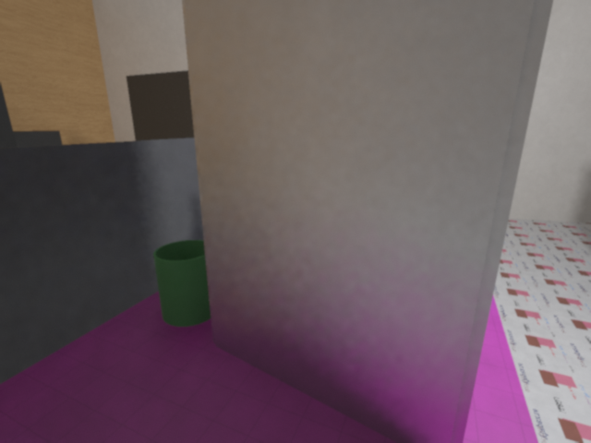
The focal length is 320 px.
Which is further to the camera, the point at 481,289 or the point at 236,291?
the point at 236,291

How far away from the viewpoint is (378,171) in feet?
0.819

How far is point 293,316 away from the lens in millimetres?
341

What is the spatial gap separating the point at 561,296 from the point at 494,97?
2.238 metres

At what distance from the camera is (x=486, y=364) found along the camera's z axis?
0.405 m

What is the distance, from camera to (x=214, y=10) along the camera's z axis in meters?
0.300

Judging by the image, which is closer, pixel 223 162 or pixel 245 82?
pixel 245 82

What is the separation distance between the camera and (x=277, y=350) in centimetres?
36.8

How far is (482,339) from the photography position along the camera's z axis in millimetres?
240

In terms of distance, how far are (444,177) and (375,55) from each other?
10.2cm

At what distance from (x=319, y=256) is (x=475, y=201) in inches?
5.51

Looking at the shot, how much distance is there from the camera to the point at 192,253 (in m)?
0.538

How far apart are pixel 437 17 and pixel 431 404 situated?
30.0 cm

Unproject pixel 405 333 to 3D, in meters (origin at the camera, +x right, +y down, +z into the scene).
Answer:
(0.095, 0.096, 0.271)

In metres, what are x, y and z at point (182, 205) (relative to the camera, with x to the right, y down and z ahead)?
(-0.341, -0.049, 0.952)

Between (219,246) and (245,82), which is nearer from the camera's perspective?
(245,82)

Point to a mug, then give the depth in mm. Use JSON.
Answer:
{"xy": [183, 282], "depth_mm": 460}

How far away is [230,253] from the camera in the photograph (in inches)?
14.68
